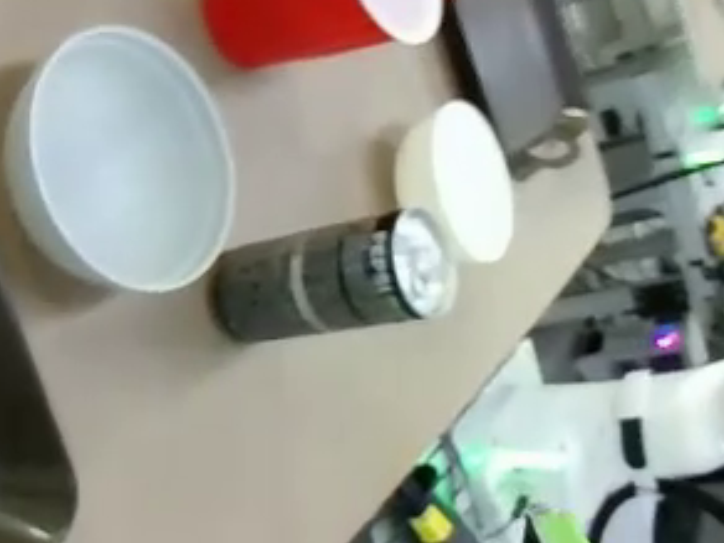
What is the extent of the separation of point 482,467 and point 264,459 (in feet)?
1.803

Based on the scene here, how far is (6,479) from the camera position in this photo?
343mm

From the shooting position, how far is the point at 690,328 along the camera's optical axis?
2.863 m

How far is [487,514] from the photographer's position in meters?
0.992

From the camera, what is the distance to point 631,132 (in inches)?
104.56

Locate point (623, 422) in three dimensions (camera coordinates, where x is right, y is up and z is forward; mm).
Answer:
(292, -167, 963)

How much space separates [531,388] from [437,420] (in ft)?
1.420

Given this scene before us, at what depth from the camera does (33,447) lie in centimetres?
34.0

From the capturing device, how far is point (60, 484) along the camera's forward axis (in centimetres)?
33.8

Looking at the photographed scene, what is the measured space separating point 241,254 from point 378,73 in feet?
0.830

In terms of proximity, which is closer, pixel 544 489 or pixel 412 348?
pixel 412 348

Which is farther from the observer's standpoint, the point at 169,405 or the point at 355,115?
the point at 355,115

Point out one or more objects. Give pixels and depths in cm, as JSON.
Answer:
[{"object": "bowl", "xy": [122, 159], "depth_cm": 40.4}]

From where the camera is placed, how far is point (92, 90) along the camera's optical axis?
38.5 cm

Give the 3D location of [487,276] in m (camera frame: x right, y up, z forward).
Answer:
(0.108, -0.005, 0.765)

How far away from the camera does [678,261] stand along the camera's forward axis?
275.0 cm

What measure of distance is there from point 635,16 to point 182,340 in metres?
2.724

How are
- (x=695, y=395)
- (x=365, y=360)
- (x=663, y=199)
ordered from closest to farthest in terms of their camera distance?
1. (x=365, y=360)
2. (x=695, y=395)
3. (x=663, y=199)
